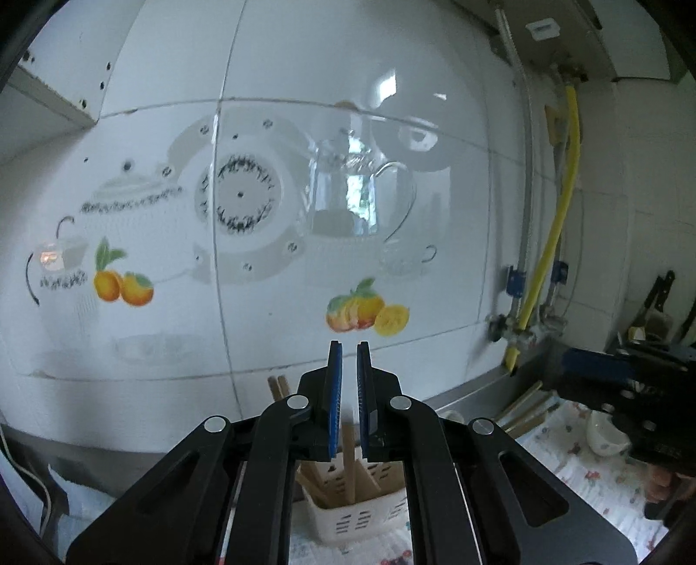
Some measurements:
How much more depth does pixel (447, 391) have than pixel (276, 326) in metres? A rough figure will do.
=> Approx. 0.13m
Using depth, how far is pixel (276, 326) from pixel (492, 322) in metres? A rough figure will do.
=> Approx. 0.33m
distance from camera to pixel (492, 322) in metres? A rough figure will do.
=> Approx. 0.38m
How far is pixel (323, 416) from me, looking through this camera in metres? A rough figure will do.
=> Approx. 0.08m
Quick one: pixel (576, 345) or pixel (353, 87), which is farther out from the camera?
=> Pixel (576, 345)
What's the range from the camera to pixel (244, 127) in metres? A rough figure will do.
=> Approx. 0.19m
